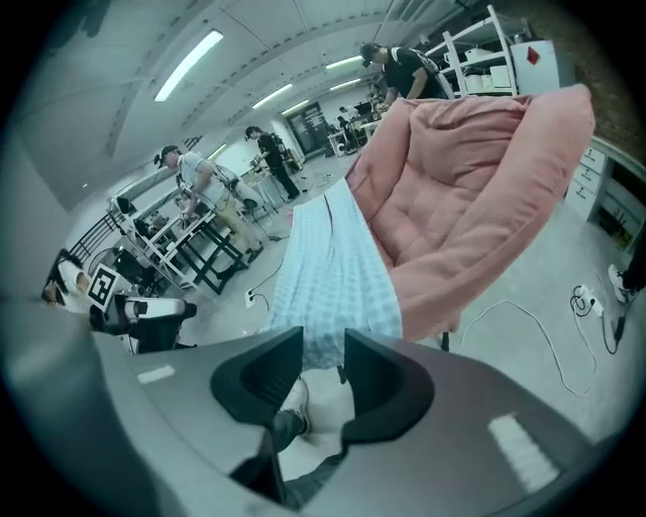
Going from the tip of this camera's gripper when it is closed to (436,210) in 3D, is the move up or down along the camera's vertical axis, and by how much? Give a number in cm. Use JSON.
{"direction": "up", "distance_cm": 16.2}

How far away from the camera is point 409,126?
391 millimetres

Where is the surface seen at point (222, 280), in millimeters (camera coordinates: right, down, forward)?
(-1322, 347, 1687)

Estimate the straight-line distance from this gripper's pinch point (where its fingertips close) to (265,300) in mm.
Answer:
1289

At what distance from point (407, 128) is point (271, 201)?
2.516 meters

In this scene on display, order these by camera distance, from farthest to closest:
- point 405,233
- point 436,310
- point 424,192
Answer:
point 405,233 > point 424,192 > point 436,310

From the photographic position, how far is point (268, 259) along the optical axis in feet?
5.508

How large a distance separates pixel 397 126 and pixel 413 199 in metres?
0.279

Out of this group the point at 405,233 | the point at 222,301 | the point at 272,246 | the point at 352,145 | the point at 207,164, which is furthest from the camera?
the point at 352,145

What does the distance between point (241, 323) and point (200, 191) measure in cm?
130.9

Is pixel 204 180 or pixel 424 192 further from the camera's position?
pixel 204 180

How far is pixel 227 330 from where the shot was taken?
1144 mm

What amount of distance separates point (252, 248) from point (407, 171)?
1.898m

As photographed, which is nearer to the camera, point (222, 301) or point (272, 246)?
point (222, 301)

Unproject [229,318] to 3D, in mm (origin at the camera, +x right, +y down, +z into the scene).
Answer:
(-933, 631, 1244)

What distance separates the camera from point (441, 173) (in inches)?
12.32

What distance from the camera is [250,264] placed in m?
1.765

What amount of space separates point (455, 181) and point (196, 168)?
1.834 meters

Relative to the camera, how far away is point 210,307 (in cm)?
149.5

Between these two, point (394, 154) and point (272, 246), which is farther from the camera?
point (272, 246)

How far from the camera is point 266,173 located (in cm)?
240.5

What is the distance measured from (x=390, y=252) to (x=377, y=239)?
0.314 feet

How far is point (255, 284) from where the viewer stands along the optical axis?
1443mm

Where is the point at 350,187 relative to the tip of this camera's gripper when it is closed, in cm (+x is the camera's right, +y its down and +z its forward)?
(10.3, -31.6, 46.9)

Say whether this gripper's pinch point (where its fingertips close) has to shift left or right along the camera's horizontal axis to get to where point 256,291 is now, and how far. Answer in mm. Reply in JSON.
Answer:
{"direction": "left", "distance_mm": 667}

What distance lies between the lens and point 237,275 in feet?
5.649

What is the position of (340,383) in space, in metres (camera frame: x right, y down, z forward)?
(0.068, 0.644, 0.612)
